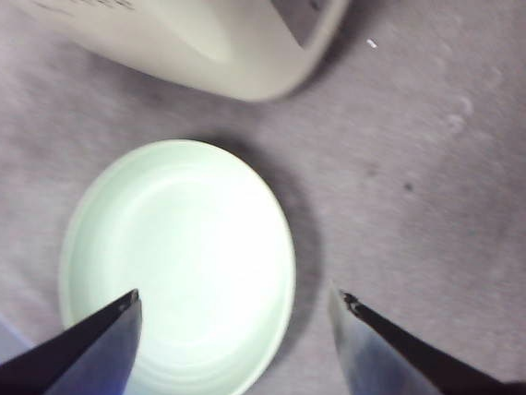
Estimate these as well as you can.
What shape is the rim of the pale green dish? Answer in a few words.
Round, slightly oval

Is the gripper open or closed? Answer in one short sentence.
The gripper is open.

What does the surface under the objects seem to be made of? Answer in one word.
Concrete

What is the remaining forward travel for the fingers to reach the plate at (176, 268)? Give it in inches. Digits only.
6.7

